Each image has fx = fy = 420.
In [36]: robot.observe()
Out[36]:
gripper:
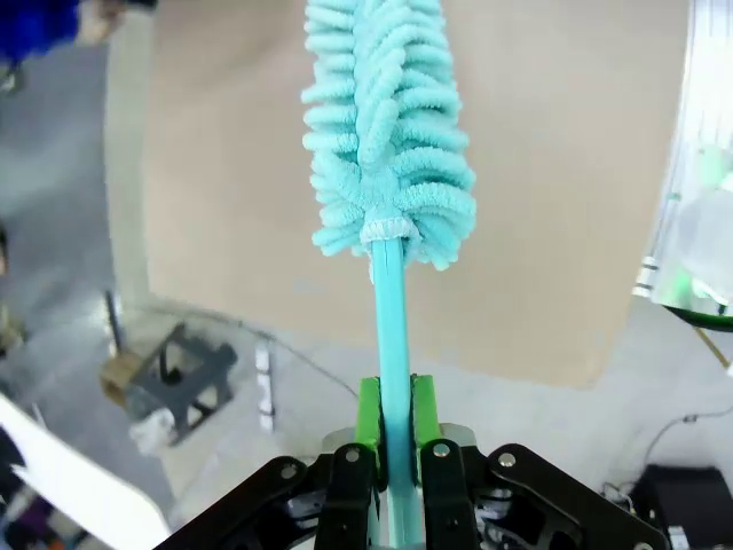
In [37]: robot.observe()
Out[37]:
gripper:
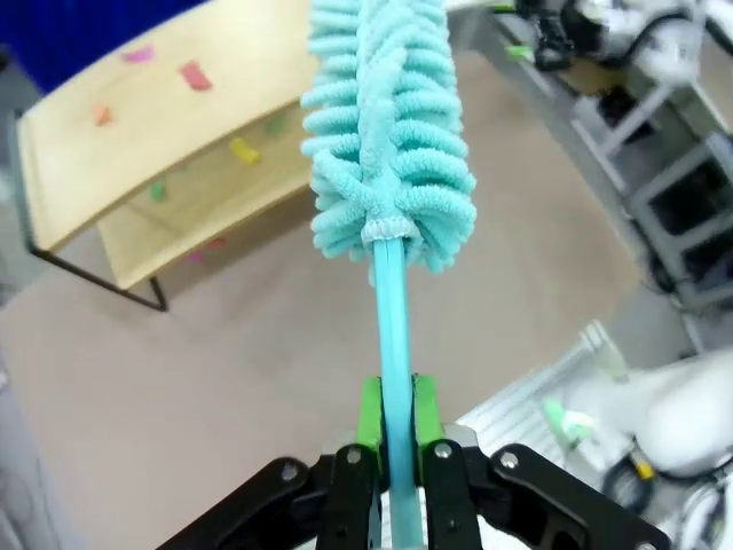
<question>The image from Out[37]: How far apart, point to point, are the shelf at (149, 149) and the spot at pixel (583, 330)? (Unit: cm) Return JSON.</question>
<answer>{"value_cm": 72.7}</answer>
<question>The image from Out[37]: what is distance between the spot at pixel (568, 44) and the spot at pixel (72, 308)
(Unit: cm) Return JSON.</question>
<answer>{"value_cm": 94.7}</answer>
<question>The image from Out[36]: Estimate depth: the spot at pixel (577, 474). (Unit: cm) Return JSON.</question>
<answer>{"value_cm": 151.8}</answer>
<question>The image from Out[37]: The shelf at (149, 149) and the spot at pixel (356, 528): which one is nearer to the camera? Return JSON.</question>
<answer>{"value": "spot at pixel (356, 528)"}</answer>
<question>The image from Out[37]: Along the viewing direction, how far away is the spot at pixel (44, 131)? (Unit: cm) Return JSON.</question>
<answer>{"value_cm": 33.5}</answer>
